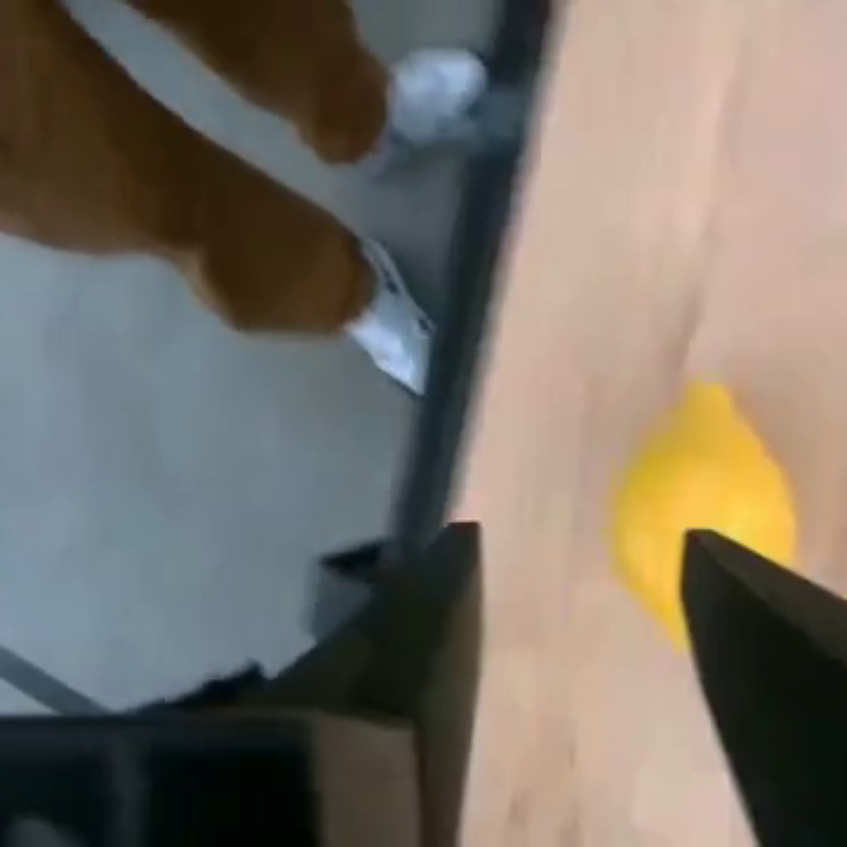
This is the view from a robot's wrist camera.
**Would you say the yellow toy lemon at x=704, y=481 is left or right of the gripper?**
Should be right.

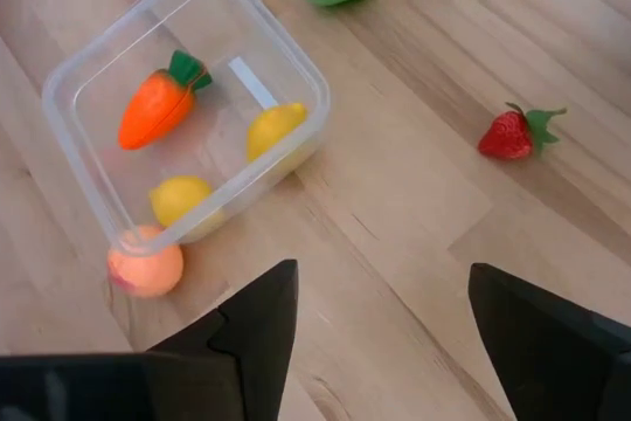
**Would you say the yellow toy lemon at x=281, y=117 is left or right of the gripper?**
Should be left.

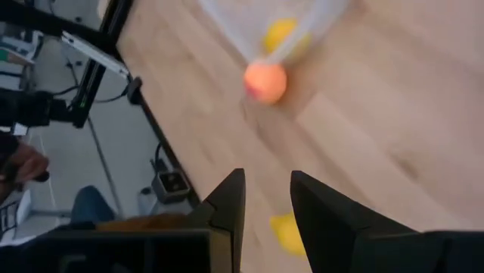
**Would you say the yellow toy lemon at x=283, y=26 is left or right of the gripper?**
Should be right.

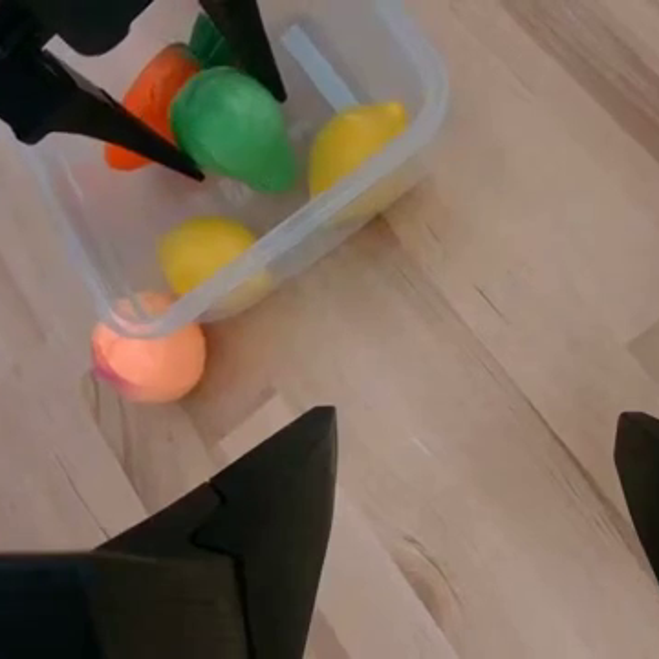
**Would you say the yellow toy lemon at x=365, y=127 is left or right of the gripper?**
Should be left.

